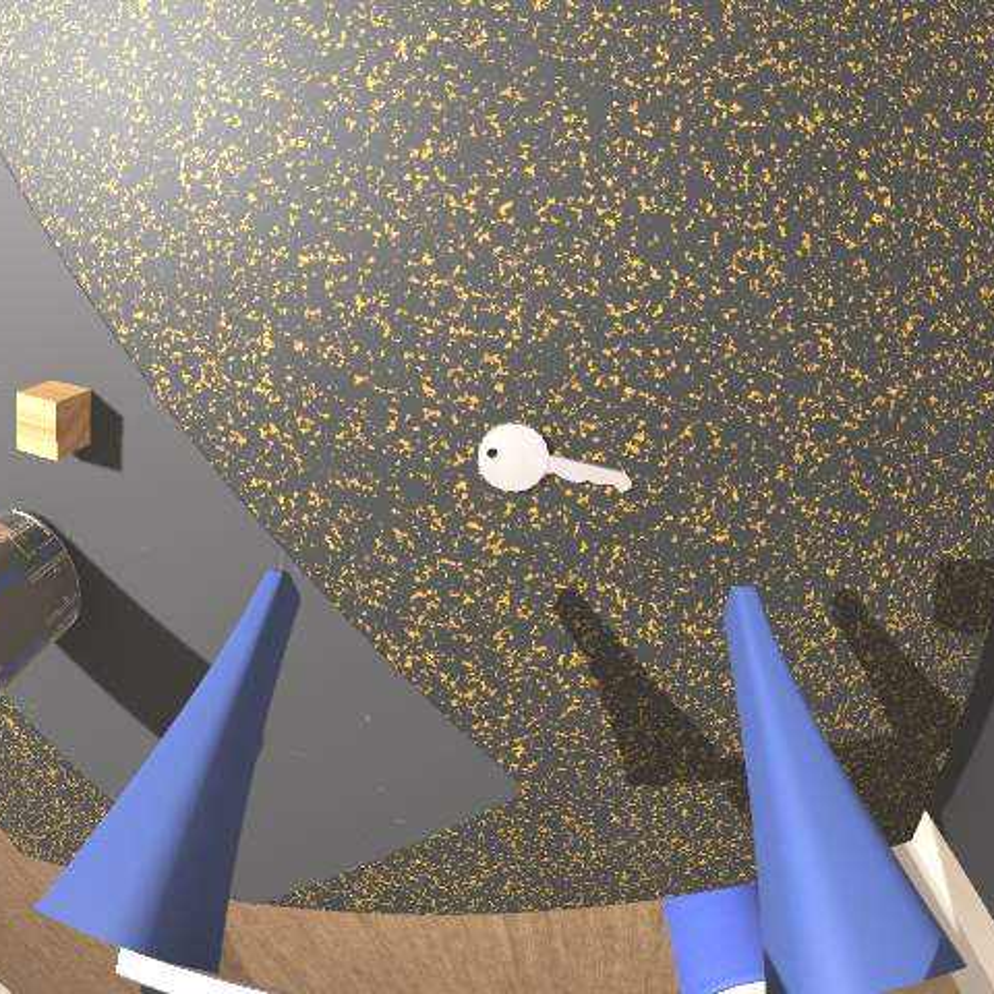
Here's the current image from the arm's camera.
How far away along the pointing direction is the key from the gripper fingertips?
84 millimeters from the fingertips.
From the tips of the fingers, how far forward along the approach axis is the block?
The block is 65 millimeters ahead.
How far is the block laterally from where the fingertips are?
About 182 millimeters to the left.
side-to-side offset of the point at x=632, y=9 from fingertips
From here, 35 millimeters to the right.
